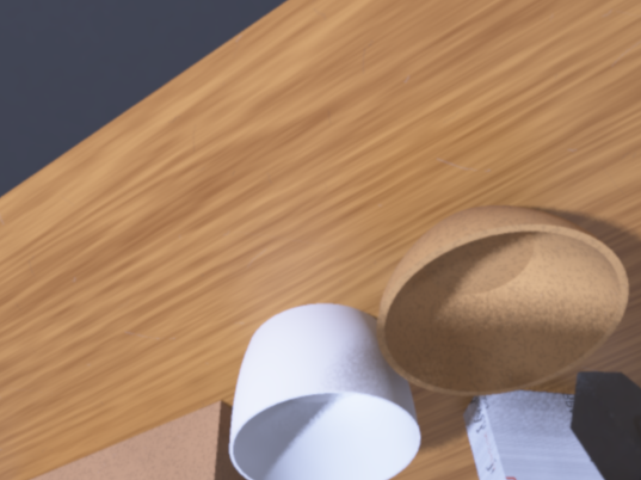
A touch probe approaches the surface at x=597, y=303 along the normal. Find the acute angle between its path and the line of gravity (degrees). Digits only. 67
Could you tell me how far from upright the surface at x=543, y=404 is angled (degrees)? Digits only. 0
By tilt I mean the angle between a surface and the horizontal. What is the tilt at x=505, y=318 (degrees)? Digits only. 54
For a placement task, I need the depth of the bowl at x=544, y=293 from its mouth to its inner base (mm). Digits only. 34
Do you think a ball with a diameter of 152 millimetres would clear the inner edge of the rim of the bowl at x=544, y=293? No.
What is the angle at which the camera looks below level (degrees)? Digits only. 48
